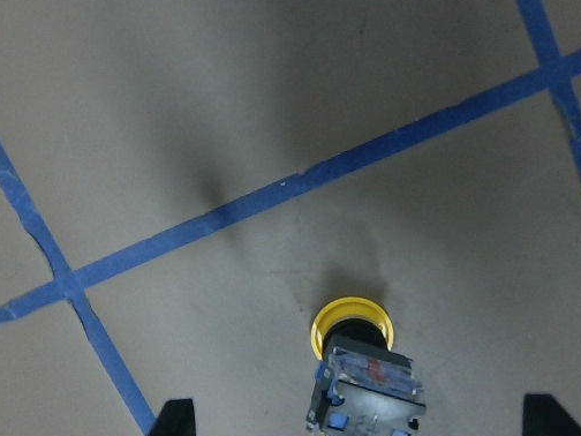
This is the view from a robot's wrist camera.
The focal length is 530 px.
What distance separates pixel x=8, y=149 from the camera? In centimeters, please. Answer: 24.2cm
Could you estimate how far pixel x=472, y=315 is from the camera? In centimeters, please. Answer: 25.2cm
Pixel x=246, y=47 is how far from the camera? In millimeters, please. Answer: 229mm
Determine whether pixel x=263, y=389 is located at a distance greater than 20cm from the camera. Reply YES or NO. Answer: YES
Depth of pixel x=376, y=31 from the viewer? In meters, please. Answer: 0.226m
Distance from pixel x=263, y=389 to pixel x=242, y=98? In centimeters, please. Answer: 14.0cm
